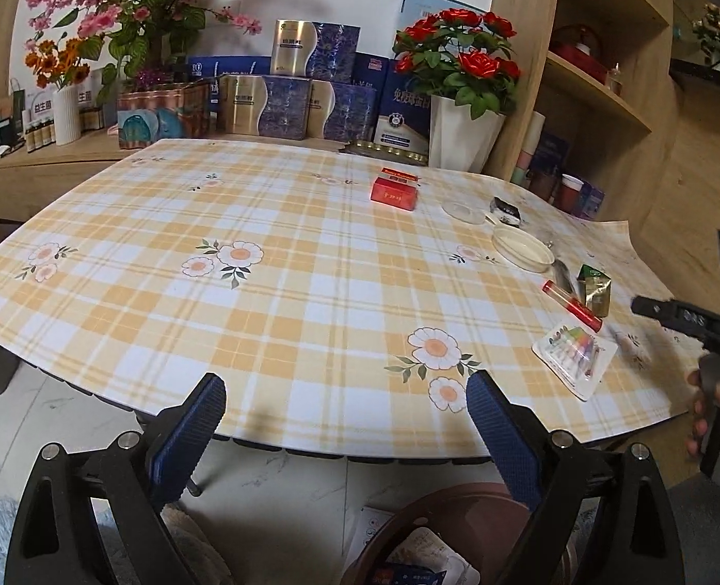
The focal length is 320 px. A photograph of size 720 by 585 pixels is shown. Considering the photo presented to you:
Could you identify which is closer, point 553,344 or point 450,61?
point 553,344

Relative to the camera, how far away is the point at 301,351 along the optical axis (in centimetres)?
18.9

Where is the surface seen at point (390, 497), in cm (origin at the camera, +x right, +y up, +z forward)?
(6.8, -41.7, 54.8)

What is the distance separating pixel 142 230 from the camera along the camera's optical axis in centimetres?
25.1

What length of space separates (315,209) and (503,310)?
0.226m

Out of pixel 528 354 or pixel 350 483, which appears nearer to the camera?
pixel 528 354

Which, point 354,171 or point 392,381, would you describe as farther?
point 354,171

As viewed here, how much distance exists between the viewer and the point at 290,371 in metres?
0.174

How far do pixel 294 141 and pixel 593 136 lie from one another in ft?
3.090

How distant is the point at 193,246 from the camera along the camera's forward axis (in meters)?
0.248

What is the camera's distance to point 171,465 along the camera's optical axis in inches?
2.45

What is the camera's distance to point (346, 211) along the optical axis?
35.6 centimetres

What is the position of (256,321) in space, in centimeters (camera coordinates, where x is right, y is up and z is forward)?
(-6.7, -1.9, 19.9)

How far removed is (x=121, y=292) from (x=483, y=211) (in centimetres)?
47.2

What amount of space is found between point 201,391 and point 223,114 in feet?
2.772

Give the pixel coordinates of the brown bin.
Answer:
(449, 552)

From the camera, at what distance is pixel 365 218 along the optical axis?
355mm

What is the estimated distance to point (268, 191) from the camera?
14.35 inches
